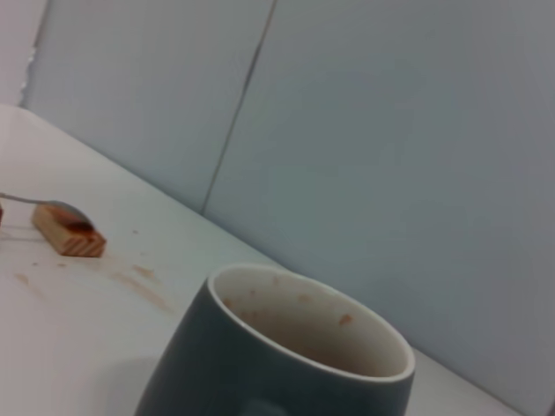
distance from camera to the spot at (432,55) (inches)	19.7
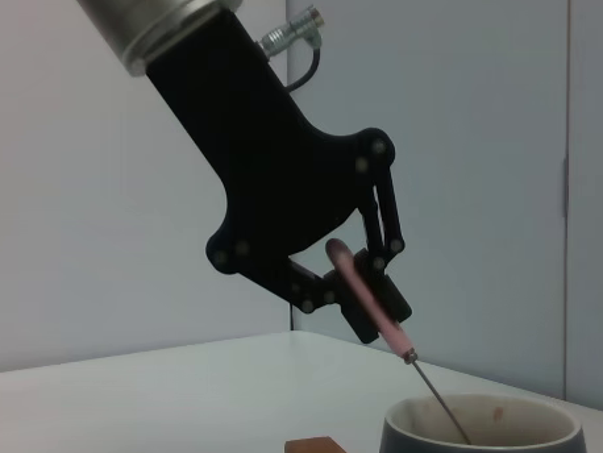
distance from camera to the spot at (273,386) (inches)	29.3
